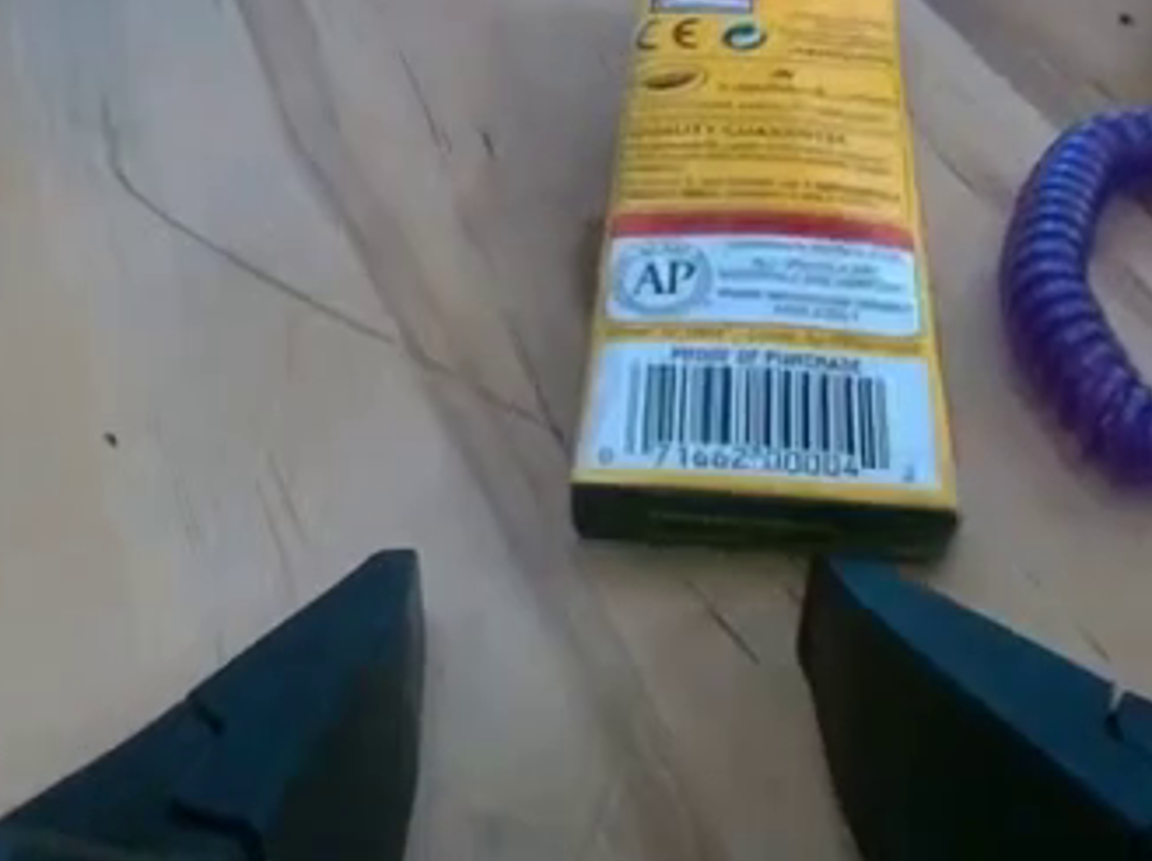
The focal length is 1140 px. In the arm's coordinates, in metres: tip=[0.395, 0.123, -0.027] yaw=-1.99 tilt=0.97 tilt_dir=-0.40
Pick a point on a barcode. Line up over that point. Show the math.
Barcode: at (761, 414)
Where the gripper would land: (640, 590)
Offset right in the image ≈ 0.010 m
Offset up in the image ≈ 0.009 m
Image right, in the arm's axes = (cos(yaw), sin(yaw)) = (cos(-1.99), sin(-1.99)) = (-0.407, -0.913)
Image up, in the arm's axes = (-sin(yaw), cos(yaw)) = (0.913, -0.407)
Move = offset right × image right + offset up × image up = 0.010 × (-0.407, -0.913) + 0.009 × (0.913, -0.407) = (0.004, -0.013) m
New position = tip + move = (0.395, 0.123) + (0.004, -0.013) = (0.399, 0.110) m
Length of the move = √(0.004² + (-0.013)²) = 0.014 m
Already lined up (within 0.02 m)? 0.014 < 0.02, so yes
